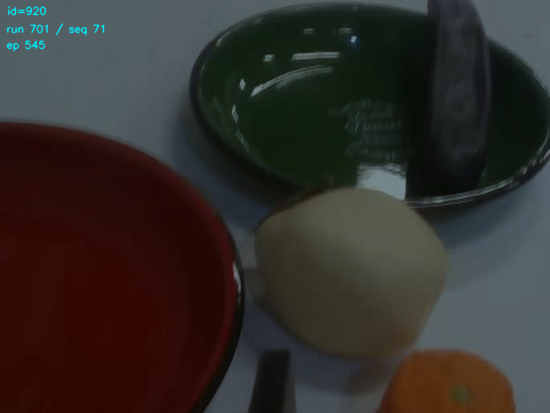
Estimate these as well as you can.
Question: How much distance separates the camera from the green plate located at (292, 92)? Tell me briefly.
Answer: Maybe 53.1 cm.

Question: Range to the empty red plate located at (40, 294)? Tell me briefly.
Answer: Estimated at 38.2 cm.

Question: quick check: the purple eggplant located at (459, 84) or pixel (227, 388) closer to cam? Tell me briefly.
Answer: Should be pixel (227, 388).

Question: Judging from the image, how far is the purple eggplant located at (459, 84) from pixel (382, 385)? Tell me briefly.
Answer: That's roughly 19.8 cm.

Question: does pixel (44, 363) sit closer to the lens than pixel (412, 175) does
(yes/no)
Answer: Yes.

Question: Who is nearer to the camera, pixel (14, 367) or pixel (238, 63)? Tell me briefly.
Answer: Pixel (14, 367) is nearer the lens.

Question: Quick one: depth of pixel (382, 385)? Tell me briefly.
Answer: Looks like 35.7 cm.

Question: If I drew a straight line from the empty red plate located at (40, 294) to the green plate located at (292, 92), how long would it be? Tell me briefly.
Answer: They're about 22.5 cm apart.

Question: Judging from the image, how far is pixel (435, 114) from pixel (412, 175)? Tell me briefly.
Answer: roughly 4.1 cm

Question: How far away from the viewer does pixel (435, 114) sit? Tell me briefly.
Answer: I'd say 45.4 cm.

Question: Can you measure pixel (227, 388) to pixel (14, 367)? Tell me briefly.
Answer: Close to 9.1 cm.

